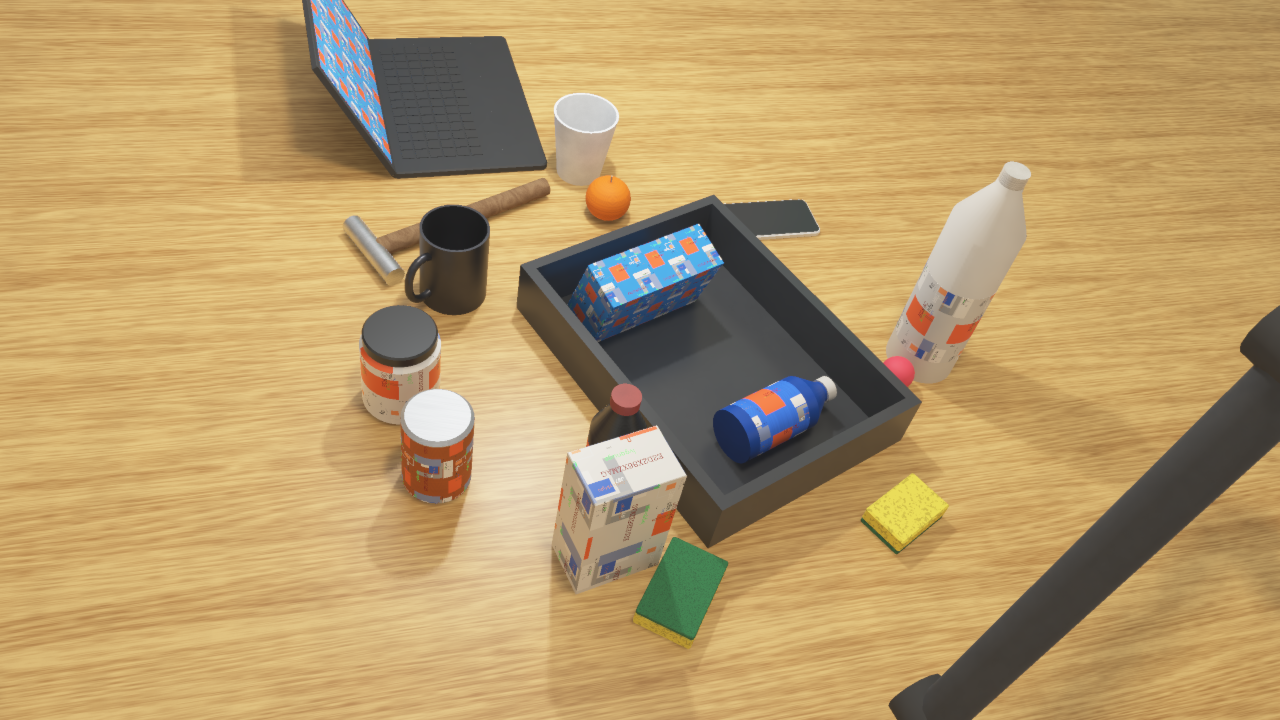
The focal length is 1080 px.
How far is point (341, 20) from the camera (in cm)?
152.4
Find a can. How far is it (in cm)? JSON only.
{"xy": [437, 445], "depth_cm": 106.3}
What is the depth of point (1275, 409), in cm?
63.1
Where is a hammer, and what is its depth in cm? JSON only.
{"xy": [409, 234], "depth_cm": 136.9}
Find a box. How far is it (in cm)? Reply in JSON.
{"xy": [616, 508], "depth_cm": 99.7}
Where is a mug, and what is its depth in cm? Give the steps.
Location: (451, 270)
Opposite edges: (419, 250), (487, 268)
Apparent size = √((487 - 419)² + (268 - 250)²) = 70 px
True size ≈ 8.2 cm
Distance from the camera = focal length × true size / apparent size = 1080 × 8.2 / 70 = 126.5 cm
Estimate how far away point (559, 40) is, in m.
1.75
